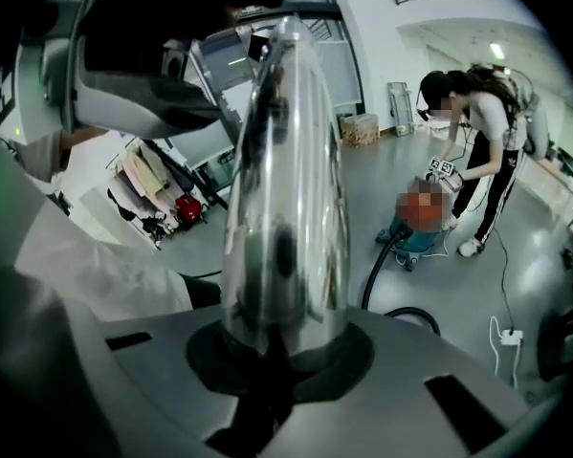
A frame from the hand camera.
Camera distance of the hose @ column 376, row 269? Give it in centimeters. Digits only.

72.4

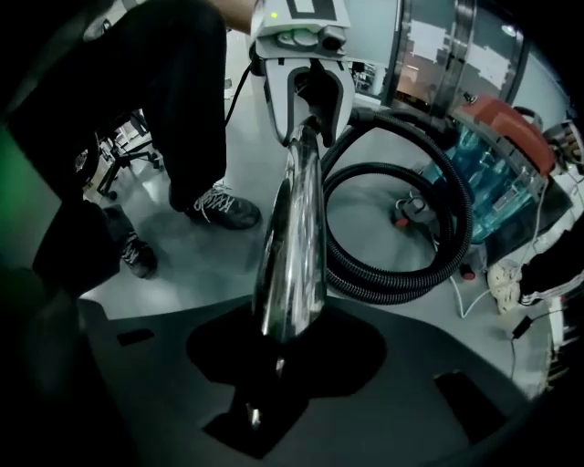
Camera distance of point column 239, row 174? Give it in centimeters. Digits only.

50.3

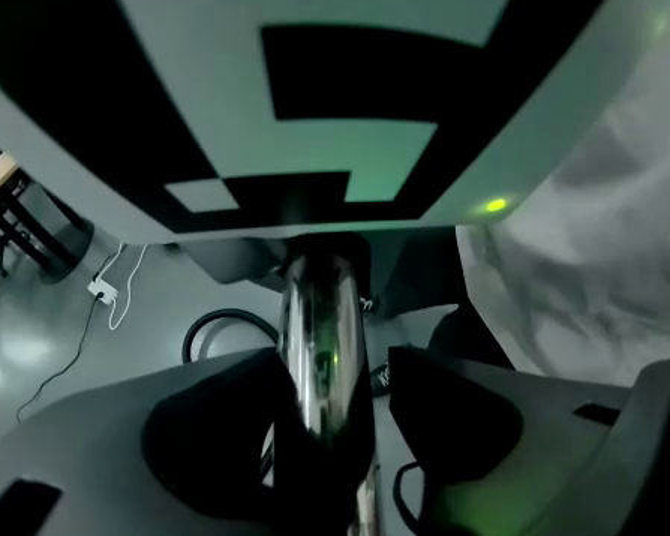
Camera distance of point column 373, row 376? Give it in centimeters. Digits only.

84.5

